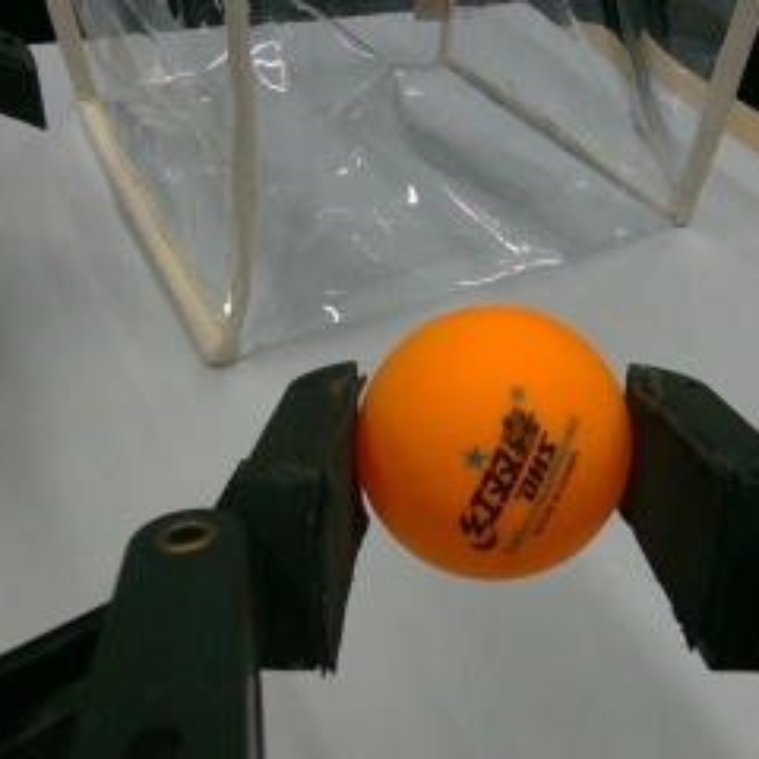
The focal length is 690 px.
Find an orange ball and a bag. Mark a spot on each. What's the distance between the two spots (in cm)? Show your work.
Orange ball: at (494, 428), depth ~ 7.3 cm
Bag: at (368, 153), depth ~ 34.9 cm
Offset in the image plane ~ 12.6 cm
Depth offset = 34.9 - 7.3 = 27.6 cm
Straight-line distance = sqrt(offset in the image plane**2 + depth offset**2) = sqrt(12.6**2 + 27.6**2) = 30.3 cm
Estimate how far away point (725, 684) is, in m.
0.191
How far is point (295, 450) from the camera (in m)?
0.068
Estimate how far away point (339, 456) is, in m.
0.073
